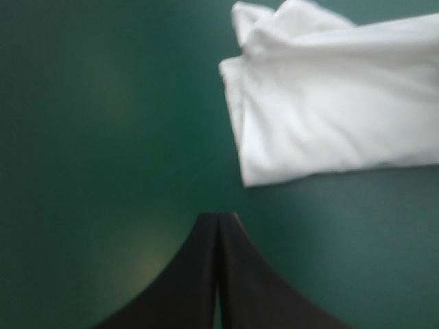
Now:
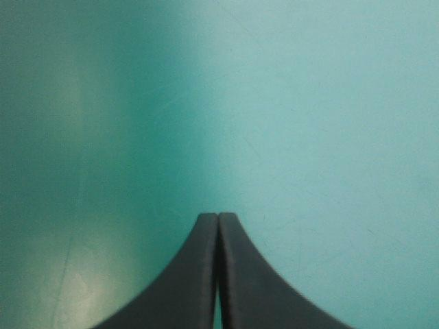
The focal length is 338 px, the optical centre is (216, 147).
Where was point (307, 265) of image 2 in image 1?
out of view
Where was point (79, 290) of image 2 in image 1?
out of view
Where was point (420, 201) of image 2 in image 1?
out of view
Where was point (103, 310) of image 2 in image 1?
out of view
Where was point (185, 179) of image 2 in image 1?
hidden
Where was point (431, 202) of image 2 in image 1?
out of view
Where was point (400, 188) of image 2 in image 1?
out of view
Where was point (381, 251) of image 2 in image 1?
out of view
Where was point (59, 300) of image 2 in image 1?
out of view
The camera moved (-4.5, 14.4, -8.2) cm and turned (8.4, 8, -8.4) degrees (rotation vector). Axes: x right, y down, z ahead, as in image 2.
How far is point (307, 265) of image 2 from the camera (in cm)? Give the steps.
In image 1: out of view, so can't triangulate
Depth by eye ≈ 36.1 cm
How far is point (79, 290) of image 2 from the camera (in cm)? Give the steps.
In image 1: out of view, so can't triangulate
Depth by eye ≈ 36.4 cm
